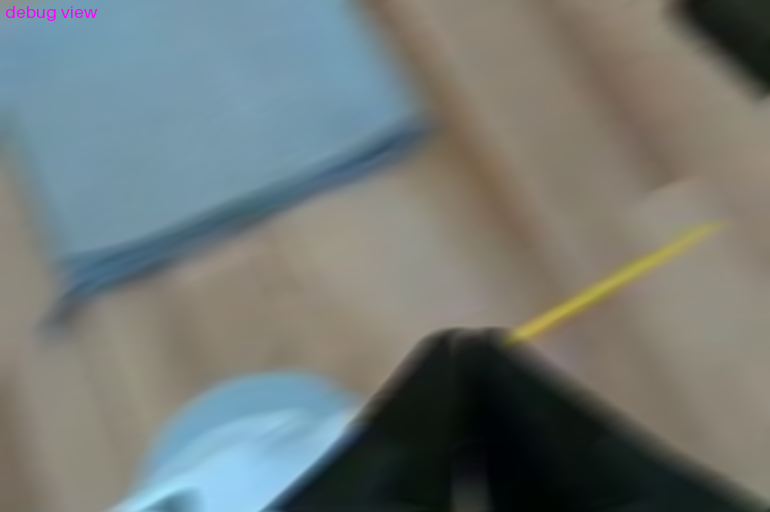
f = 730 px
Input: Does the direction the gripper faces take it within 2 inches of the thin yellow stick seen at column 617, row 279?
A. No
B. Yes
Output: A
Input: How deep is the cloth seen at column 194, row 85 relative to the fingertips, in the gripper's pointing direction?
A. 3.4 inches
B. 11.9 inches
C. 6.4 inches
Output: B
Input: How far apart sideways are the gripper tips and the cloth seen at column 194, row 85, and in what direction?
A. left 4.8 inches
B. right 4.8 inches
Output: A
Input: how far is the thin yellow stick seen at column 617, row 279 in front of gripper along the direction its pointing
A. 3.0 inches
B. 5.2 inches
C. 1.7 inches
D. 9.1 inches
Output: D
